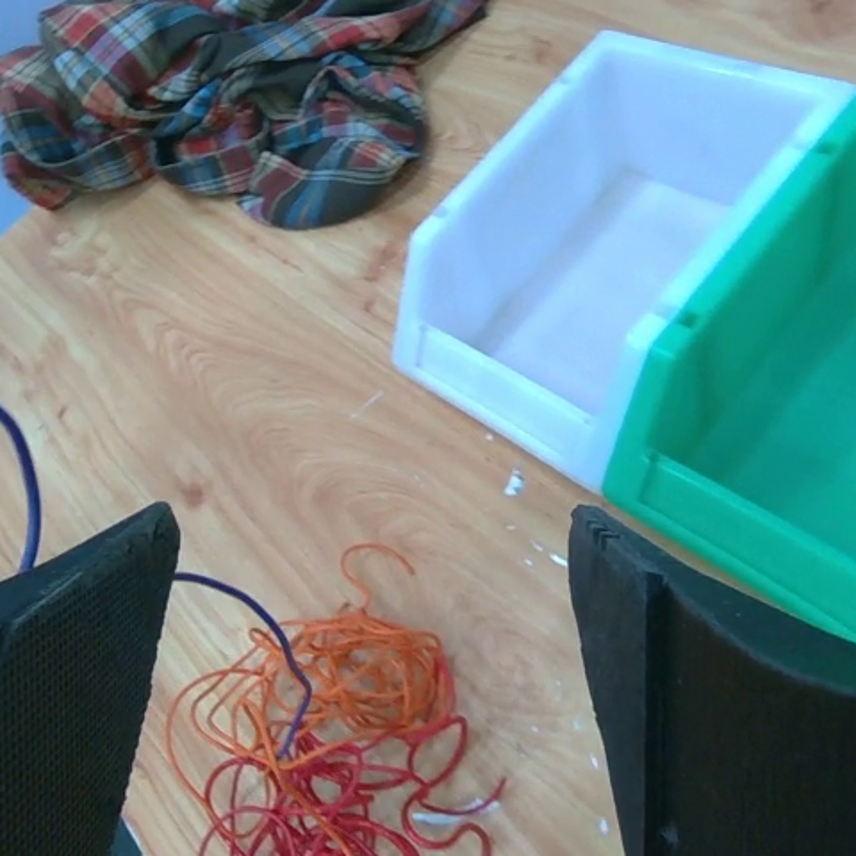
### To move the plaid shirt at pixel 246,97 to the centre of the picture, should it be slid left or right?
right

### Pushed sideways the short way to the frame's border, which border does the white bin at pixel 571,241 hit, right or left?
right

